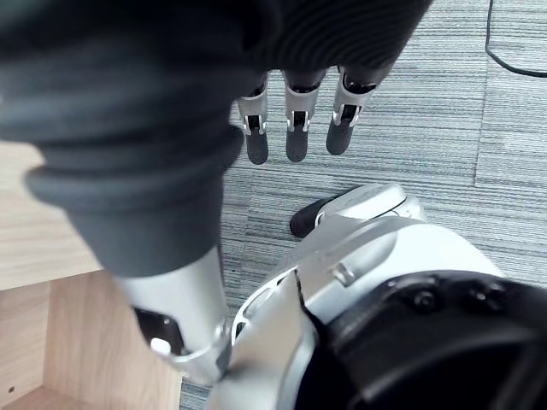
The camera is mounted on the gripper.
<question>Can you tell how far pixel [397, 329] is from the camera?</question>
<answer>9.2 cm.</answer>
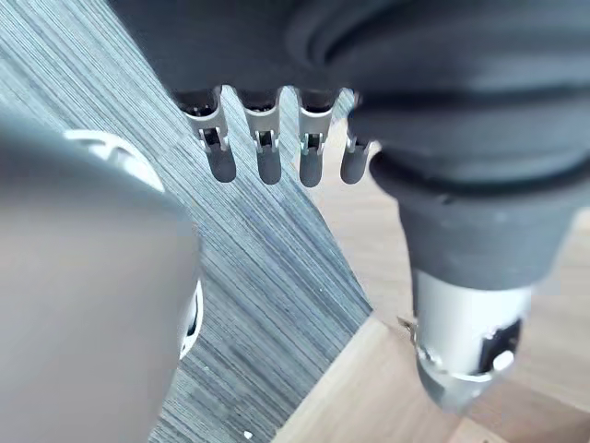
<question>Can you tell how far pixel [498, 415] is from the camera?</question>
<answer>53.1 cm.</answer>
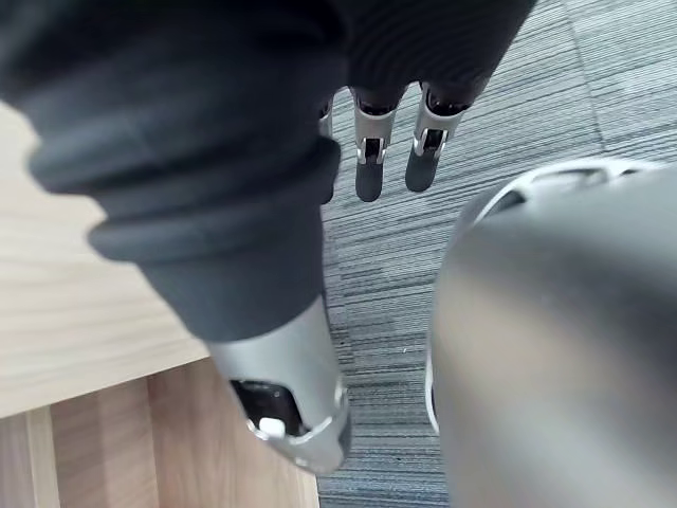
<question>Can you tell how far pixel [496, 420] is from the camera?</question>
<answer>11.1 cm.</answer>
